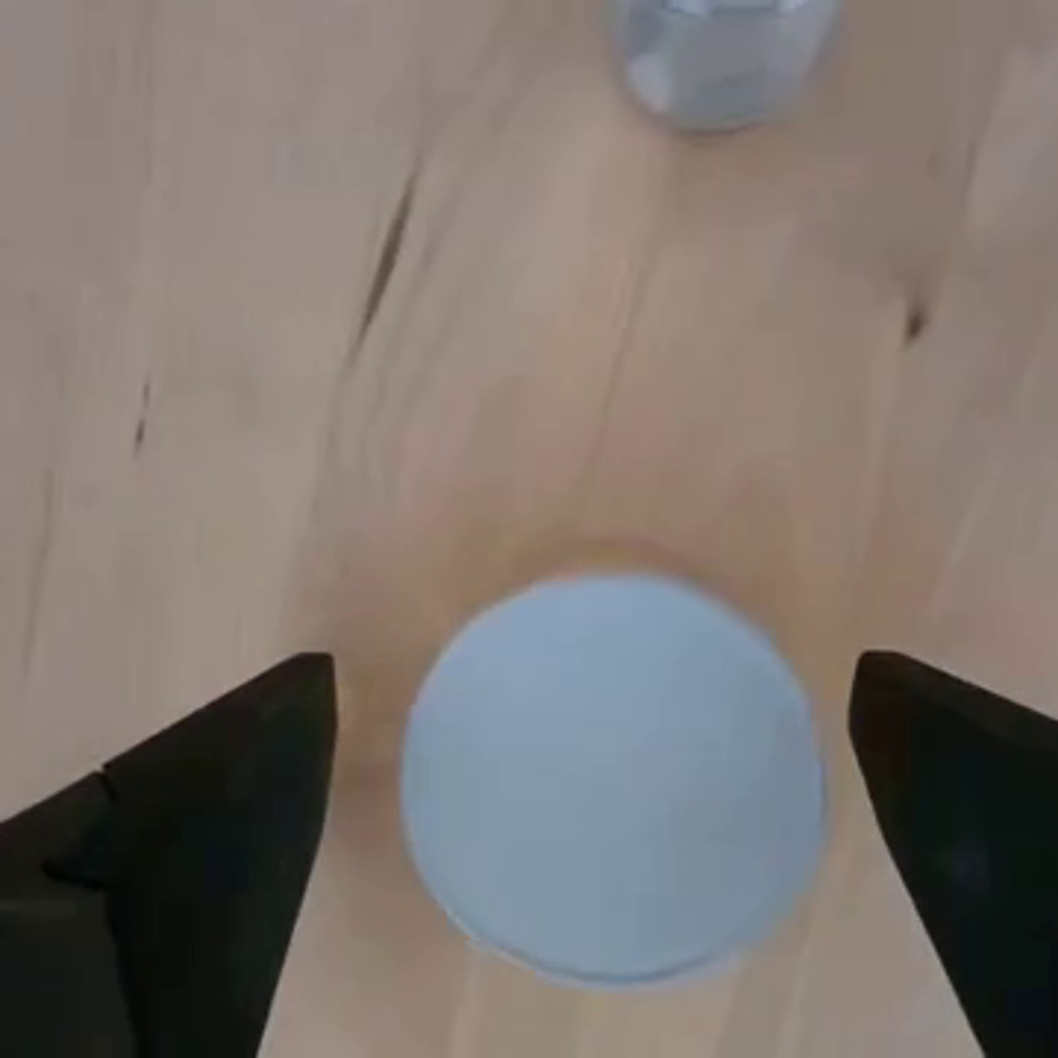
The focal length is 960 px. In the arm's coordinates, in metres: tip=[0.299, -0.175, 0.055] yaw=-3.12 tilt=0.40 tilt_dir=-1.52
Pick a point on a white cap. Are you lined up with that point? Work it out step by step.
White cap: pixel (618, 771)
Spot straight below the gripper: (584, 704)
Offset right in the picture: about 0.003 m
Offset up in the picture: about -0.005 m
Picture right, in the arm's axes = (cos(yaw), sin(yaw)) = (cos(-3.12), sin(-3.12)) = (-1.000, -0.022)
Picture up, in the arm's axes = (-sin(yaw), cos(yaw)) = (0.022, -1.000)
Move = offset right * picture right + offset up * picture up = 0.003 * (-1.000, -0.022) + (-0.005) * (0.022, -1.000) = (-0.003, 0.005) m
Target = tip + move = (0.299, -0.175) + (-0.003, 0.005) = (0.296, -0.170) m
Length of the move = sqrt((-0.003)^2 + 0.005^2) = 0.006 m
Lined up (within 0.02 m)? 0.006 < 0.02, so yes
